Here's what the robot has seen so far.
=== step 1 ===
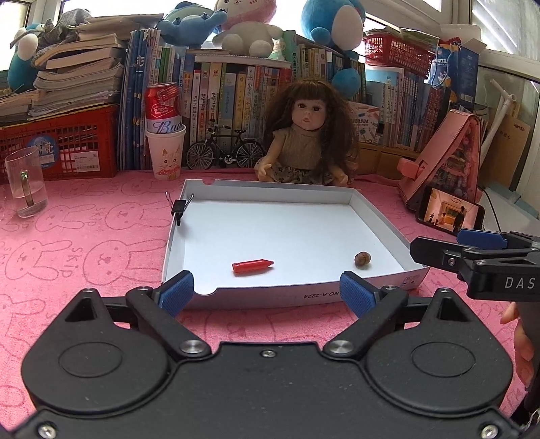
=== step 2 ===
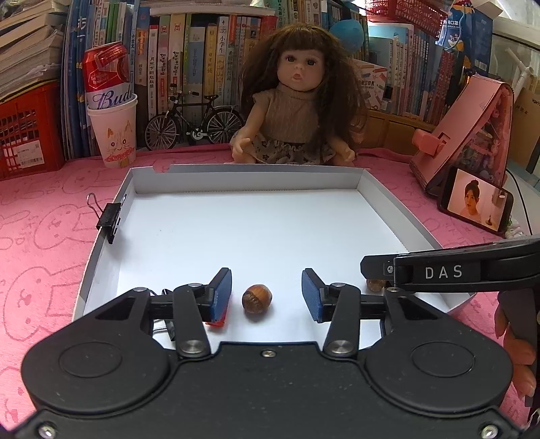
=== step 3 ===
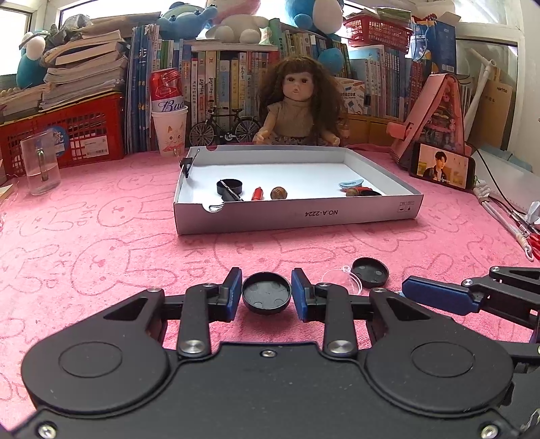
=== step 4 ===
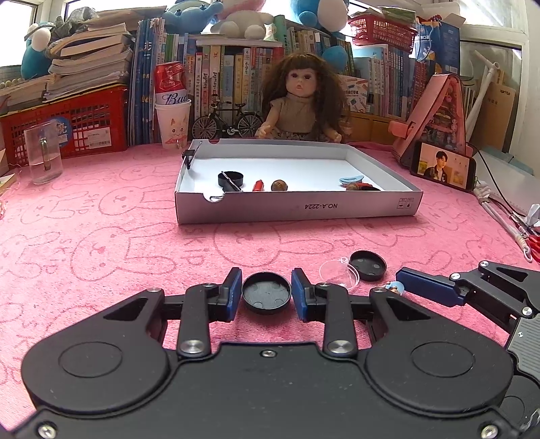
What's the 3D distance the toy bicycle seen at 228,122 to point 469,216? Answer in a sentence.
distance from the toy bicycle seen at 228,122 to point 469,216 is roughly 54.8 cm
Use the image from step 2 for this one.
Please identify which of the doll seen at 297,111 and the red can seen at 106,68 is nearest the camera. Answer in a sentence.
Checking the doll seen at 297,111 against the red can seen at 106,68, the one with less depth is the red can.
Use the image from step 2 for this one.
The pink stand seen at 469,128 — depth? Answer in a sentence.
The camera is separated from the pink stand seen at 469,128 by 29.6 cm.
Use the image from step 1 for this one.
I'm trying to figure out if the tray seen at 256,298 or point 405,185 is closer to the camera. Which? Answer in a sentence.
For the tray seen at 256,298 versus point 405,185, closer to the camera is the tray seen at 256,298.
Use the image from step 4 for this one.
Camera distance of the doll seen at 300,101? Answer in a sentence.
Measured from the camera, the doll seen at 300,101 is 50.0 cm away.
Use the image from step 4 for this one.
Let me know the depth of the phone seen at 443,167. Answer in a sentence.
In camera coordinates, the phone seen at 443,167 has a depth of 45.1 cm.
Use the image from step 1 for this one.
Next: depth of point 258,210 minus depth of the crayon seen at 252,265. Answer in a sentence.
The distance from the camera to point 258,210 exceeds that to the crayon seen at 252,265 by 12.9 cm.
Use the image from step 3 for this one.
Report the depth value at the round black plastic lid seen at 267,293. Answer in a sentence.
The estimated depth of the round black plastic lid seen at 267,293 from the camera is 16.3 cm.
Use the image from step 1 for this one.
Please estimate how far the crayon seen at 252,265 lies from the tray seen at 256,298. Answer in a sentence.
The straight-line distance between the crayon seen at 252,265 and the tray seen at 256,298 is 5.4 cm.
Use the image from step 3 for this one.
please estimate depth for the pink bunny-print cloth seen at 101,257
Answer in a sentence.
The camera sees the pink bunny-print cloth seen at 101,257 at a depth of 19.8 cm.
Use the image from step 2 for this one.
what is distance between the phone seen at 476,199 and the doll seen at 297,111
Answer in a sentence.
The phone seen at 476,199 and the doll seen at 297,111 are 33.5 cm apart.
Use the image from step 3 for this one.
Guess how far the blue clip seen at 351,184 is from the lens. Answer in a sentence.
The camera's distance to the blue clip seen at 351,184 comes out to 36.5 cm.
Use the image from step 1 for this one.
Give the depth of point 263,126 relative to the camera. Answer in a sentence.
Point 263,126 lies at roughly 49.6 cm from the camera.
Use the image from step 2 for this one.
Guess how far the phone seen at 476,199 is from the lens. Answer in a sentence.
The scene depth at the phone seen at 476,199 is 31.8 cm.
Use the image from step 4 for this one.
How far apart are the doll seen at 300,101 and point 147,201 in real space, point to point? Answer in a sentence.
The direct distance between the doll seen at 300,101 and point 147,201 works out to 38.0 cm.
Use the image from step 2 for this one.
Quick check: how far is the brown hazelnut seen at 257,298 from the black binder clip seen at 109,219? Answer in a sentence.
The direct distance between the brown hazelnut seen at 257,298 and the black binder clip seen at 109,219 works out to 13.6 cm.
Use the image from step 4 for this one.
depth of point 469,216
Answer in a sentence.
Point 469,216 sits 32.6 cm from the camera.
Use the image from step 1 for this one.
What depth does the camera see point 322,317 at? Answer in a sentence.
Point 322,317 appears at a camera distance of 23.0 cm.
